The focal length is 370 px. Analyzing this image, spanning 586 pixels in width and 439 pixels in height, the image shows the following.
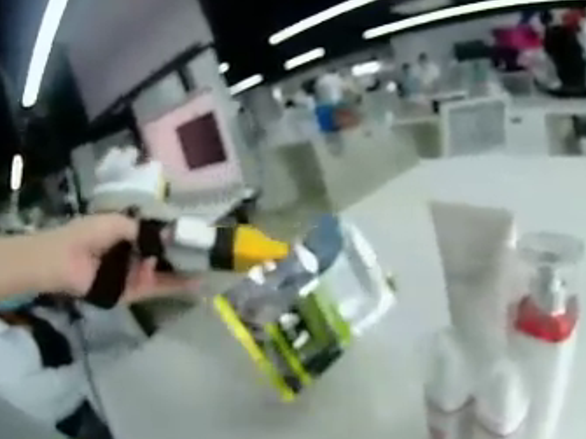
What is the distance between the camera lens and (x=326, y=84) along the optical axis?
12.838 feet

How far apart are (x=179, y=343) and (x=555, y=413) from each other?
509mm

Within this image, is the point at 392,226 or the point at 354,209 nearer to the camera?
the point at 392,226

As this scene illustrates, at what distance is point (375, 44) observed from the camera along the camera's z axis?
4292mm

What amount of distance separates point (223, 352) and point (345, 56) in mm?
4691

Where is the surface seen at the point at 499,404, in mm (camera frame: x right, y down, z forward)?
(114, 92, 158)

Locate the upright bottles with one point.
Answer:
[511, 357]

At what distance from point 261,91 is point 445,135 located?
11.105 ft

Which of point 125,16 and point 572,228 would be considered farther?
point 125,16

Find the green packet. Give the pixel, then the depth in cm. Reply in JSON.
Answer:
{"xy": [308, 306], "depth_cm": 29.4}

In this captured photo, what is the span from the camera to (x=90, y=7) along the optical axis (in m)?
0.748

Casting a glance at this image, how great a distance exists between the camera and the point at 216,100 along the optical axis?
2.397ft

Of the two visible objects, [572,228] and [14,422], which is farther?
[572,228]

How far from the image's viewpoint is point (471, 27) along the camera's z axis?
12.064 feet

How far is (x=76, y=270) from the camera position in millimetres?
267

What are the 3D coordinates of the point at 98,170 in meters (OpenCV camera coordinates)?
(-0.178, -0.052, 0.312)

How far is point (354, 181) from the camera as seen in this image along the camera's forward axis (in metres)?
2.980

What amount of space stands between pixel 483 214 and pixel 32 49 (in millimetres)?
3777

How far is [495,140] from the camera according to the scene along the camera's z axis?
174.2 centimetres
